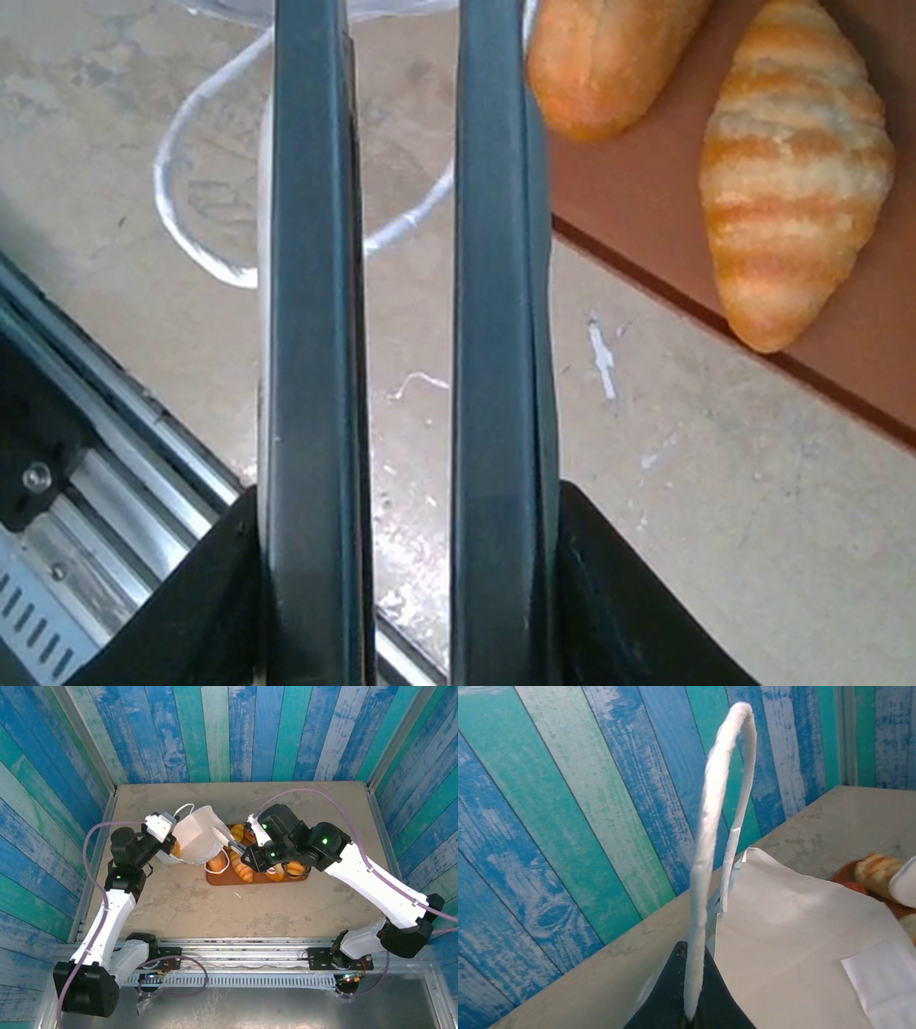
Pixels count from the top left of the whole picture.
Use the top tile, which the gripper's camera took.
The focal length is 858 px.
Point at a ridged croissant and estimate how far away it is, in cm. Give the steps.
Position in the image: (796, 164)
Edge pixels: (731, 330), (844, 37)
Apparent size = √((844 - 731)² + (330 - 37)²) = 314 px
Actual size ≈ 12.0 cm
Depth = focal length · actual size / apparent size = 858 · 12.0 / 314 = 32.8 cm
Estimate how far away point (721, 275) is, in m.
0.33
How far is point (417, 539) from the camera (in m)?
0.38
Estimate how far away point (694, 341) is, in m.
0.36
